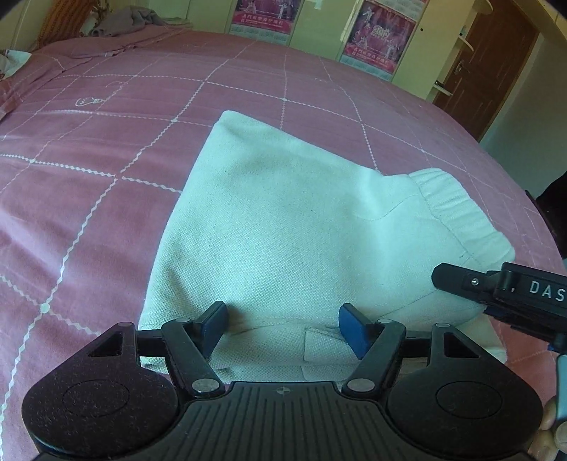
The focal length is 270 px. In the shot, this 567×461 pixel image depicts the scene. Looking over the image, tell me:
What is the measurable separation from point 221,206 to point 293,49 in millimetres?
1141

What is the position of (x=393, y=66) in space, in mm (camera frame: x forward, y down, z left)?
(1425, -1254, -770)

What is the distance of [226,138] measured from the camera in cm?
23.3

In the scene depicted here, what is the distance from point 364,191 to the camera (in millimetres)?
241

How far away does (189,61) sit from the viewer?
18.49 inches

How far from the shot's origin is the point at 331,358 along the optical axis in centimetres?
14.2

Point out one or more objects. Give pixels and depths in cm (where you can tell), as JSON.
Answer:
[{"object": "brown door", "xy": [496, 71]}, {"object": "pink checked bedspread", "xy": [106, 160], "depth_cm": 23.4}]

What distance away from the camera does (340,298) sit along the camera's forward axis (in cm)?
16.2

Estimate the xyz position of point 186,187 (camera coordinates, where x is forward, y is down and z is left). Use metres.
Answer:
(0.198, -0.047, 0.077)

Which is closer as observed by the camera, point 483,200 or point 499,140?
point 483,200

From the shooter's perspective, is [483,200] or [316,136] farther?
[483,200]

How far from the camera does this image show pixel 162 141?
0.28m

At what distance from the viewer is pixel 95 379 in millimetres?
53

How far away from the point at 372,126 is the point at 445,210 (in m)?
0.35

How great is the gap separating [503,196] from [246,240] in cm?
73.8

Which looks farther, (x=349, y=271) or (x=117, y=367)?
(x=349, y=271)

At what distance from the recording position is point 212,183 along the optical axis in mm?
198

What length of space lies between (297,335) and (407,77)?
2.04 metres
